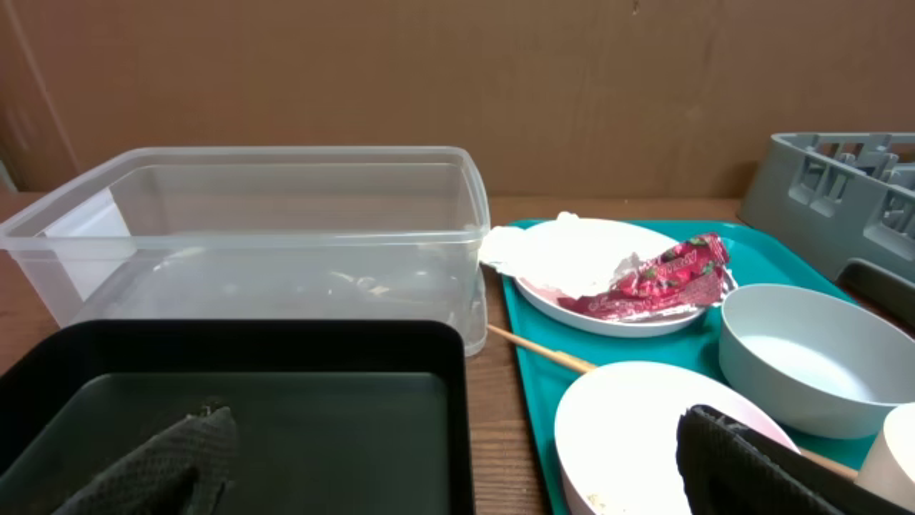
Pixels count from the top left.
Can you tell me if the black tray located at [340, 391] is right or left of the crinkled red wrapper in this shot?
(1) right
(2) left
2
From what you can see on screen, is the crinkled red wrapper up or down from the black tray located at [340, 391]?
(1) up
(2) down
1
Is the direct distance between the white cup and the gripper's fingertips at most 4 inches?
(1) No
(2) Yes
1
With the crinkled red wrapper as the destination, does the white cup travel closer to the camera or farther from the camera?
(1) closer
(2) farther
2
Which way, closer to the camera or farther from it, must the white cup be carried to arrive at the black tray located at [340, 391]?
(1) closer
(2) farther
2
